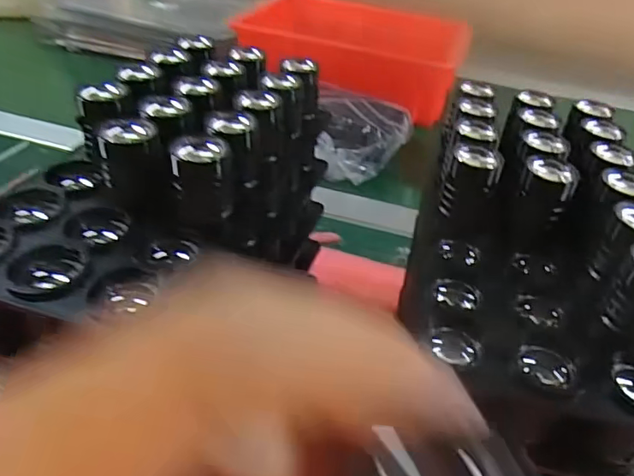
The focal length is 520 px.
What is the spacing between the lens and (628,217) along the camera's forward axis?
0.19 metres

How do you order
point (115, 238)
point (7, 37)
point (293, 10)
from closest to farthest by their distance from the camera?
point (115, 238) < point (293, 10) < point (7, 37)

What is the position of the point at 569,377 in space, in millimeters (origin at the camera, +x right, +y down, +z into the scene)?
(86, 47, 170)

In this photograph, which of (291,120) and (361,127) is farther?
(361,127)

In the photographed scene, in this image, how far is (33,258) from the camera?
195 mm

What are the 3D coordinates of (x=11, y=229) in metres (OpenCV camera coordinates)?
(-0.117, -0.003, 0.208)

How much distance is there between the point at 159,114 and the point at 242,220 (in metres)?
0.06

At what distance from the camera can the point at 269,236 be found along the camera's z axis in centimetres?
28.4

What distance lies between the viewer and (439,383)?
0.10 m

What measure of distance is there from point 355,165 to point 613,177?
321 mm

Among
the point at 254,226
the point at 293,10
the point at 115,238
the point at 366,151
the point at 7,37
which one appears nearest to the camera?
the point at 115,238

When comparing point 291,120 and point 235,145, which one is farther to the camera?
point 291,120

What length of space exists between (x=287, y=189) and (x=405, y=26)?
2.027 ft

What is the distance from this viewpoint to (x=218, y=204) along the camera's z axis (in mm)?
214

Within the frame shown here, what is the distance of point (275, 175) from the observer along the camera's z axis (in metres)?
0.28

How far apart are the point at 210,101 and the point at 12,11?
0.82m

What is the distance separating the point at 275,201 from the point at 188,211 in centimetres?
7.6

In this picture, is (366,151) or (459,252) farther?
(366,151)

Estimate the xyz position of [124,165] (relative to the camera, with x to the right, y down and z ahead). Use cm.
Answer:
(-7.6, -2.9, 21.1)

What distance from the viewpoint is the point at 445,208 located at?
9.10 inches

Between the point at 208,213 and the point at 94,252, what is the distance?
0.04 metres

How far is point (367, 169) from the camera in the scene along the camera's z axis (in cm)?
51.5

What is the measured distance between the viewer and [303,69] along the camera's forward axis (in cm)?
28.3
